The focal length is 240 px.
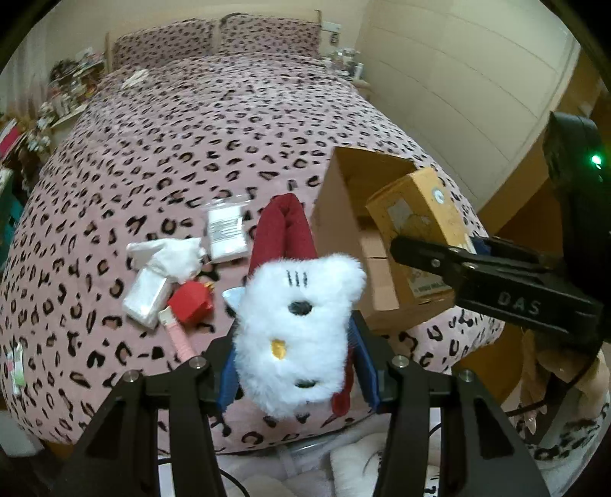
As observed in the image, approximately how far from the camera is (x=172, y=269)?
1.052 feet

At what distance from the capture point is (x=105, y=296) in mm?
305

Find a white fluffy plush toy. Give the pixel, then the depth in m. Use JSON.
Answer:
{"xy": [302, 329], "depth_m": 0.074}

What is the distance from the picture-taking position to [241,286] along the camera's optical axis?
36.6 cm

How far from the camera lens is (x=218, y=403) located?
0.201 ft

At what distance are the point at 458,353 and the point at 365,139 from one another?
0.626m

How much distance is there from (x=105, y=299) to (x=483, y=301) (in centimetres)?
47.8

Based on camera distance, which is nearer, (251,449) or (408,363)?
(408,363)

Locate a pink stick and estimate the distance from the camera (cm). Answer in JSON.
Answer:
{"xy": [180, 337], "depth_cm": 28.9}

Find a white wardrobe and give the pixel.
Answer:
[458,77]

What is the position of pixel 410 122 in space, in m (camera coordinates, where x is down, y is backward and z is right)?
(-0.896, -1.269, 0.744)

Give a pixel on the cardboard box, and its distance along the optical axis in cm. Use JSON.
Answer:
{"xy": [344, 214], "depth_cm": 27.7}

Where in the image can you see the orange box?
[420,214]

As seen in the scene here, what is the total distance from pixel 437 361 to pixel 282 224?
406 mm

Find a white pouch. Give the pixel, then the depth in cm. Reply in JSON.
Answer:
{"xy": [147, 296], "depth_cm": 29.7}

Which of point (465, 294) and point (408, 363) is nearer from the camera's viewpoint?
point (408, 363)

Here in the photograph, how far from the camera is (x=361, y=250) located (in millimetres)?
234

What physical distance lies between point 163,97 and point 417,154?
1.005 m

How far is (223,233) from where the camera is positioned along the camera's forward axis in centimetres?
36.6

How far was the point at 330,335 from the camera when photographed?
0.076 m

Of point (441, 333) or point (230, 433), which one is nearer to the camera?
point (230, 433)

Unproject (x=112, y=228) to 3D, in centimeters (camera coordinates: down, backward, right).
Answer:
(-5.5, -35.8, -37.3)

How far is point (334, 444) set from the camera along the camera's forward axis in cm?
30.9
